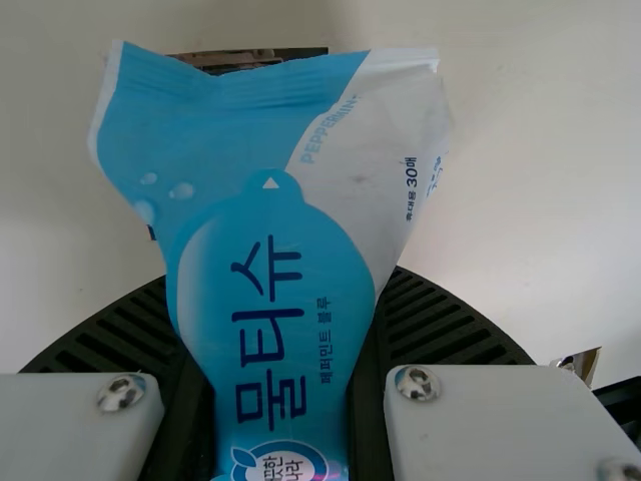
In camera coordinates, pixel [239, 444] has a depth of 3.1 inches.
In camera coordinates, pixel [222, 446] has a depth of 3.1 inches.
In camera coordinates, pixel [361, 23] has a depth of 5.0 inches.
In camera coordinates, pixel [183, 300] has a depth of 3.1 inches.
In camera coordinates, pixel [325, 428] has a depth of 3.2 inches.
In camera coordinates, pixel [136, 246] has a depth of 5.4 inches.
